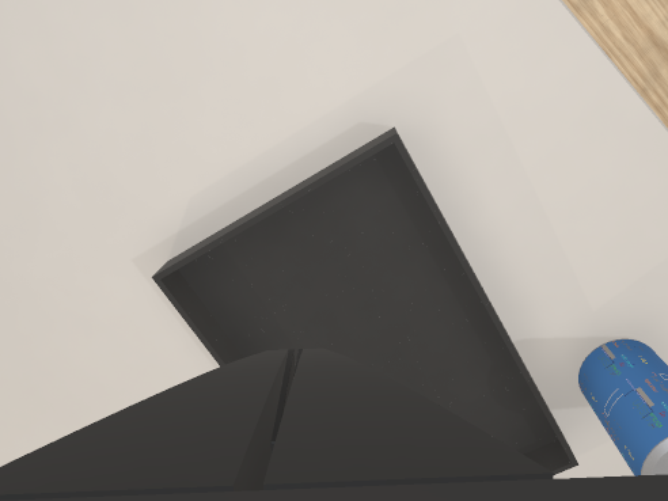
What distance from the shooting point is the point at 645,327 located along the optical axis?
0.433 m

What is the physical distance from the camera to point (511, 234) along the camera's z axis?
41.5 centimetres

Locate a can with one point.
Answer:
[656,414]

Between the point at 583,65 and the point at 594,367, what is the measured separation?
8.95 inches

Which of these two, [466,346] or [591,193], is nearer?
[591,193]

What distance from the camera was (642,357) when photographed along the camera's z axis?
40.5 centimetres

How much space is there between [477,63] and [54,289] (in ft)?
1.211

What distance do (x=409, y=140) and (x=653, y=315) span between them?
24.3cm

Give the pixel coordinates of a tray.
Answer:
(365, 295)

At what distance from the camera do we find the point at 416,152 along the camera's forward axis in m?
0.399

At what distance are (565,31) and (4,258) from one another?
1.476 feet

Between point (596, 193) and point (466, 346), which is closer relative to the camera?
point (596, 193)

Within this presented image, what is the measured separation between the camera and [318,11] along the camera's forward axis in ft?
1.222

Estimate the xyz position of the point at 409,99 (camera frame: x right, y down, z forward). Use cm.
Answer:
(5.3, -10.5, 38.7)

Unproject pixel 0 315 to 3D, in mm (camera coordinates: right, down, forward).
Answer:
(-275, 54, 464)

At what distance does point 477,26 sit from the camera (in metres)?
0.369

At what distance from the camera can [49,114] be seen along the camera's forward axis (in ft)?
1.333

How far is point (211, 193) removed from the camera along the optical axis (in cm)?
41.8
